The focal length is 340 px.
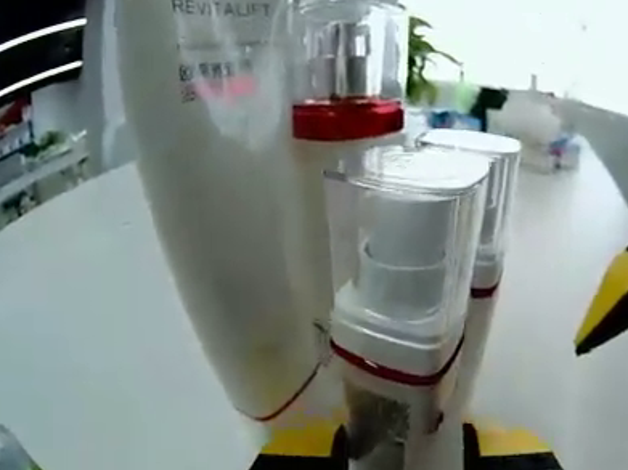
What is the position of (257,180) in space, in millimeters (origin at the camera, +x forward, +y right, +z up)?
(89, -15, 14)

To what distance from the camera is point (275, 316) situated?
10.3cm

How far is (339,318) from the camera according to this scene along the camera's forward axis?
0.224 feet

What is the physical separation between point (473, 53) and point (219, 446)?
7.595 ft

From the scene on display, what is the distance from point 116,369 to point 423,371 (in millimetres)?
203

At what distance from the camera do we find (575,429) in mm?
106

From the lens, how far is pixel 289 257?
0.341 feet

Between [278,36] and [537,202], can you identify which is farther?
[537,202]

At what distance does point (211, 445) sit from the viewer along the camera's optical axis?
13.3 cm

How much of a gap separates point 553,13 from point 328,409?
232.3 cm

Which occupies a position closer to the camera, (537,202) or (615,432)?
(615,432)

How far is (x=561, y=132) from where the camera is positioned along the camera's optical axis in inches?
20.18

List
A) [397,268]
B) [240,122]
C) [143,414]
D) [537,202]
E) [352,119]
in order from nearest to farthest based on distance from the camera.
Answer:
1. [397,268]
2. [240,122]
3. [352,119]
4. [143,414]
5. [537,202]

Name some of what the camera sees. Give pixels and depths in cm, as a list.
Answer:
- small pump bottle (394, 286): 5.9 cm
- tall white tube (209, 156): 7.6 cm
- red collar (349, 122): 10.2 cm

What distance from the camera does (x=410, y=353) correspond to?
0.061 meters

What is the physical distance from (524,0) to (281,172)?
2.320 metres

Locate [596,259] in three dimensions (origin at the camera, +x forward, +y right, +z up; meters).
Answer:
(0.239, 0.262, -0.015)

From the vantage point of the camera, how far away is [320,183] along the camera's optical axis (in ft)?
0.343
